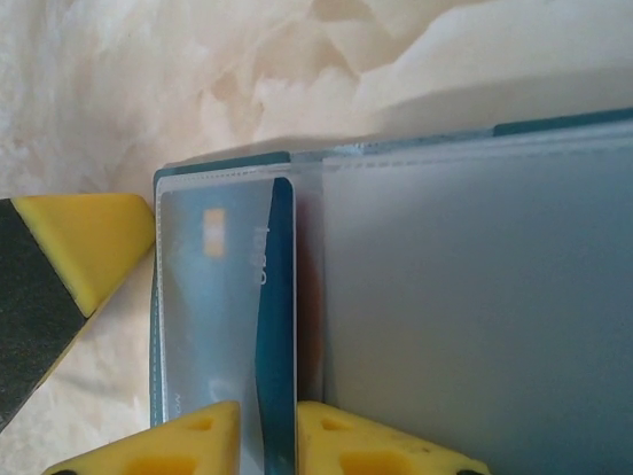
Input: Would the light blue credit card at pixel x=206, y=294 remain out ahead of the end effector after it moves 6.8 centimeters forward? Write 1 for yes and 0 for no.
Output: 0
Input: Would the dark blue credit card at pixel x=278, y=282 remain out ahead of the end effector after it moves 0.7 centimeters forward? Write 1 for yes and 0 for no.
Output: 1
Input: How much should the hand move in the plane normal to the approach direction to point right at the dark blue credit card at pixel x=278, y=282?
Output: Right by 0.2 centimeters, up by 2.3 centimeters
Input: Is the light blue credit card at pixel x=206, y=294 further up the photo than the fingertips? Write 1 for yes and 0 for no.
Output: 1
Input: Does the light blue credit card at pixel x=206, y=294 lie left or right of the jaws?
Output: Left
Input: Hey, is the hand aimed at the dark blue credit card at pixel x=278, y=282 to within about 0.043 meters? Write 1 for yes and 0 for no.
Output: 1
